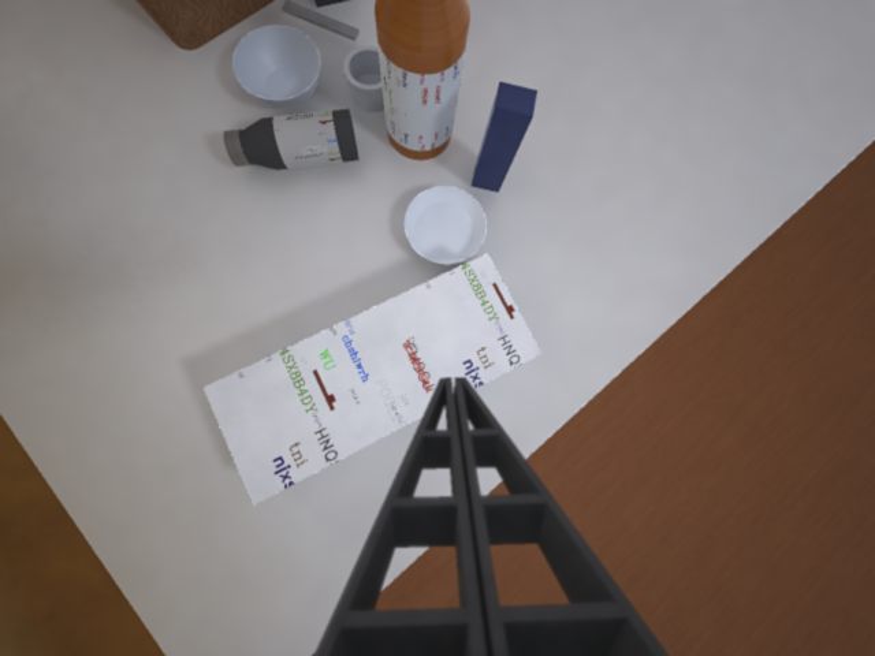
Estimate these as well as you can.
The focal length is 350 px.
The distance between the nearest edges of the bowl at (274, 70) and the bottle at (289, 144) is 1.5 cm.
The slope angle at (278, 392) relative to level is 0°.
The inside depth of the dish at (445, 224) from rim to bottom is 1.3 cm.
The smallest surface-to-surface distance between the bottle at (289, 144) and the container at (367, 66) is 2.5 cm.
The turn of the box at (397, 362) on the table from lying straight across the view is 27°.
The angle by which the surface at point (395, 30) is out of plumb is 31°.
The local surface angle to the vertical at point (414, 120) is 0°.
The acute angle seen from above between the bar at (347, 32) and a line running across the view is 21°.
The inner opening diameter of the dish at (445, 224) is 7.6 cm.
